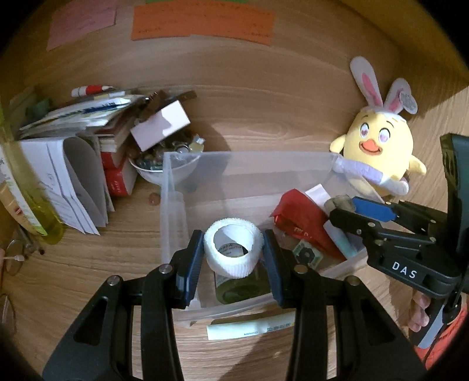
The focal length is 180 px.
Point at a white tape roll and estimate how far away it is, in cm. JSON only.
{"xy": [228, 230], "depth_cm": 12.1}
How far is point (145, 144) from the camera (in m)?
0.20
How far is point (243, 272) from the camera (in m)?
0.10
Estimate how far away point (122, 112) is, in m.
0.17
